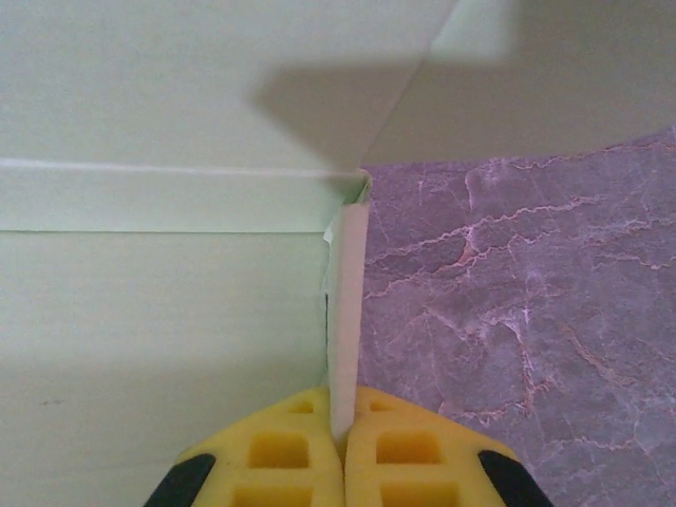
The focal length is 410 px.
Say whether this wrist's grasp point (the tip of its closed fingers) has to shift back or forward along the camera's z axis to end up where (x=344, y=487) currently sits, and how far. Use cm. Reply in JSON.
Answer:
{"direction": "back", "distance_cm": 3.7}

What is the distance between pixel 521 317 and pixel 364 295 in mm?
54

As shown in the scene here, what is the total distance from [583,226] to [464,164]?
51 millimetres

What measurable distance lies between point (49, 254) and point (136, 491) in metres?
0.064

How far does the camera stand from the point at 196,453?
2.53 inches

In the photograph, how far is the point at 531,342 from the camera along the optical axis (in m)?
0.134

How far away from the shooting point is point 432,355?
12.5 centimetres

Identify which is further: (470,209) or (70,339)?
(470,209)

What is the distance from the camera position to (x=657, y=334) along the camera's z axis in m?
0.145

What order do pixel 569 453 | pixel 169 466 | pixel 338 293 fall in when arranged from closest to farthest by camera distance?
1. pixel 338 293
2. pixel 169 466
3. pixel 569 453

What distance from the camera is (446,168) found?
14.3 centimetres

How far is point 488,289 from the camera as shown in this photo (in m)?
0.135

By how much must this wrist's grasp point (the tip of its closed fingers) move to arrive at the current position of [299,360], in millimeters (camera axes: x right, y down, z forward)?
(-12, -5, 21)

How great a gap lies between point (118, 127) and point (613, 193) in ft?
0.550

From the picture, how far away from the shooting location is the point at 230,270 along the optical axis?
11.6cm

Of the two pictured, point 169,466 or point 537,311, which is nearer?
point 169,466

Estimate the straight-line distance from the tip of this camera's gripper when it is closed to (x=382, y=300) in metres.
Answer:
0.040

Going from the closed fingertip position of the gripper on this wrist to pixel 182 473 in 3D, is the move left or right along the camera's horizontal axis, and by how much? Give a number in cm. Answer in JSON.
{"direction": "left", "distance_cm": 2.4}

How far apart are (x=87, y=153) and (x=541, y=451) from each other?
14.2 centimetres

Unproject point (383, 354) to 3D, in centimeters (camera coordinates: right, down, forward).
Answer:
(1.2, 3.1, 12.2)

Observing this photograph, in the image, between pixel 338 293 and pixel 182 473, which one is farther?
pixel 338 293

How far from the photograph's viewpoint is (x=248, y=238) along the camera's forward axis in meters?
0.119

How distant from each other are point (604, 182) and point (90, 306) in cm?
17.9

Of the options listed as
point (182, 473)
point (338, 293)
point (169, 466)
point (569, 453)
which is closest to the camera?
point (182, 473)

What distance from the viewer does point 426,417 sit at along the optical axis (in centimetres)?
7.5

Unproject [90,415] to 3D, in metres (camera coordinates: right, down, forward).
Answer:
(-0.062, 0.041, 0.101)

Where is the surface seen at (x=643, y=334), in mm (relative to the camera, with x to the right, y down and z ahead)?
(106, 30, 144)
